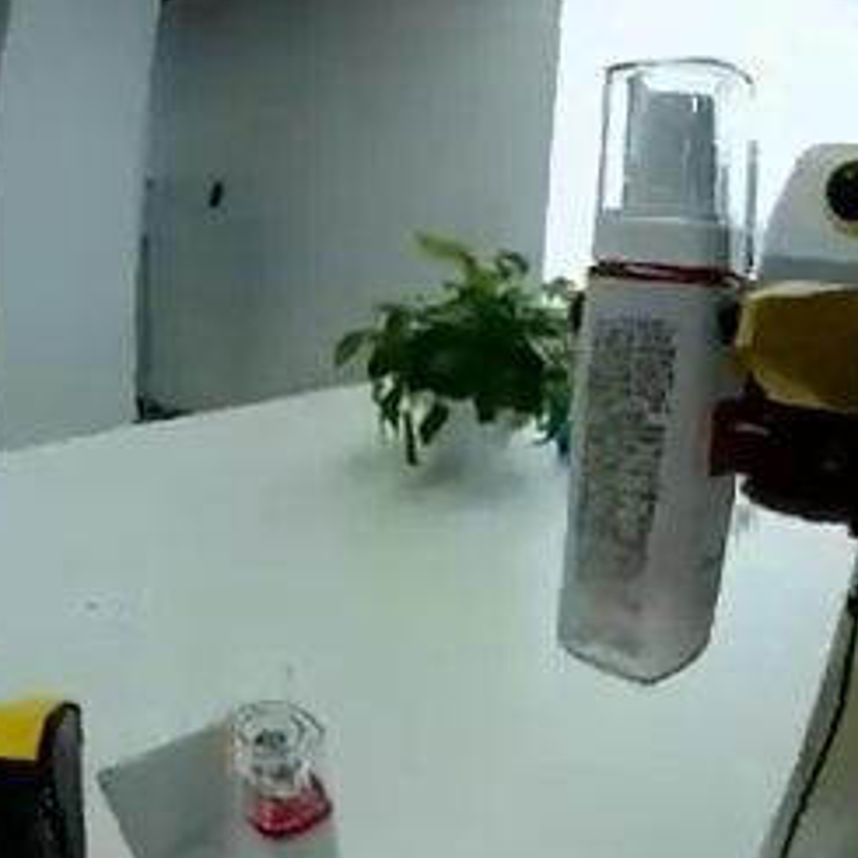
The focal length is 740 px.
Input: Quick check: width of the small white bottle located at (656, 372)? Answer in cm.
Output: 3.1
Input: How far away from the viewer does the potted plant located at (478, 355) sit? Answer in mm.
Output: 1054
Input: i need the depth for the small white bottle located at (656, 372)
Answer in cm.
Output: 13.6
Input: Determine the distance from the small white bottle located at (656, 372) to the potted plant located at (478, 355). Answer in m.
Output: 0.923
